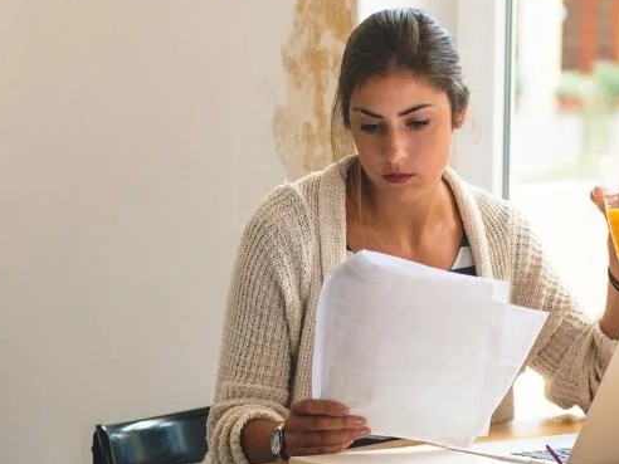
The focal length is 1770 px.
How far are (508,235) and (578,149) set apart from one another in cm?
61

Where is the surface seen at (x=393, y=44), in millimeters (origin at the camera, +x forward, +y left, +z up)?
(2338, -110, 247)

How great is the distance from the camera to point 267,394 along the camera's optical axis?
7.23 ft

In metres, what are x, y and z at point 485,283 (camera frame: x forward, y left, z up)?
(1.83, -0.18, -0.05)

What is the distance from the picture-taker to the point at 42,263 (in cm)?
341

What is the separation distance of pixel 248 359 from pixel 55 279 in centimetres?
125

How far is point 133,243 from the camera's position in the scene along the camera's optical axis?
3.28 m

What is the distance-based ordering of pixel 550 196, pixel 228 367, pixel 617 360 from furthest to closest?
pixel 550 196 → pixel 228 367 → pixel 617 360

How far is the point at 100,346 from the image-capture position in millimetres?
3341

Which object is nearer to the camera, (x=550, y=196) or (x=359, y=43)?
(x=359, y=43)

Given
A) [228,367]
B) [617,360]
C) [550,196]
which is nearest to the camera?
[617,360]

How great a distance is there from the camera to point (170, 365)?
325 centimetres

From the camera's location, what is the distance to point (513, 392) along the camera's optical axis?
104 inches

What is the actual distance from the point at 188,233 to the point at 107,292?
0.22 metres

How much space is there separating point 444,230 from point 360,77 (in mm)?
264

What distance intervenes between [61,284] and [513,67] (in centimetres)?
95

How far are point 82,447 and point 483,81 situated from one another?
1.03 metres

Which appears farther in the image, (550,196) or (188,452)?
(550,196)

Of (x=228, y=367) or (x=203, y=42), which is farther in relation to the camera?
(x=203, y=42)

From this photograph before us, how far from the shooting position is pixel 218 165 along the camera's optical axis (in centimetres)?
318

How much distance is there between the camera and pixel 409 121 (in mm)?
2333

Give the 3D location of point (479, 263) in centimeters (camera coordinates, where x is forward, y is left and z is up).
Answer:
(243, -23, -4)

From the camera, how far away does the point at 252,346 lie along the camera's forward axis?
2.22 m
